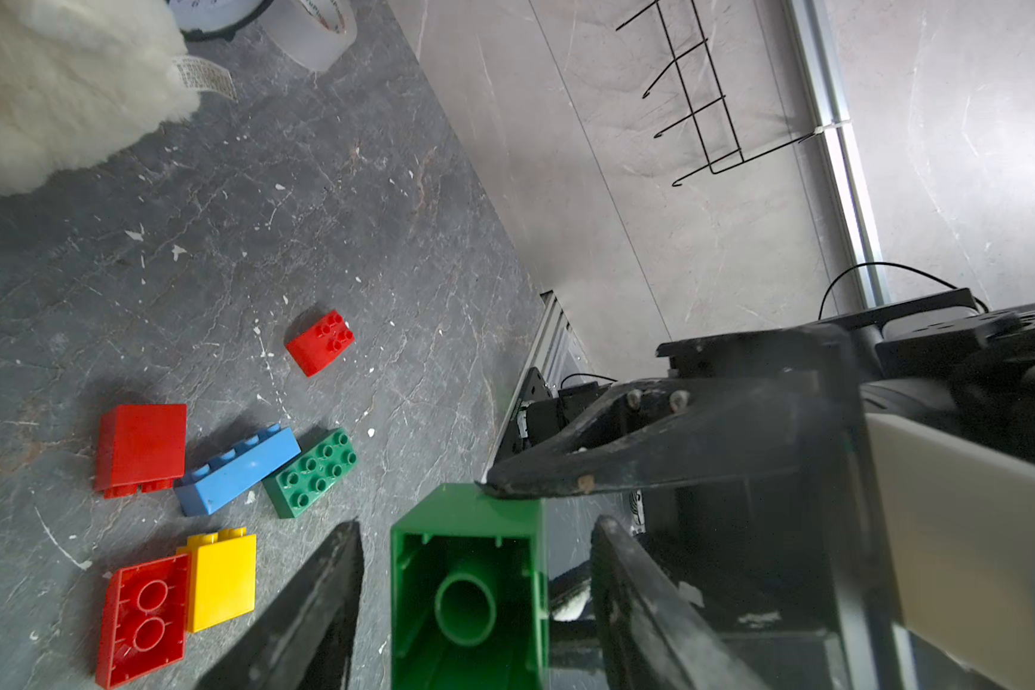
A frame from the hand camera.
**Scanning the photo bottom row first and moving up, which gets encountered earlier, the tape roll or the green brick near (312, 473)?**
The green brick.

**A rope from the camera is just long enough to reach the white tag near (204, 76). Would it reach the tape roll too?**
No.

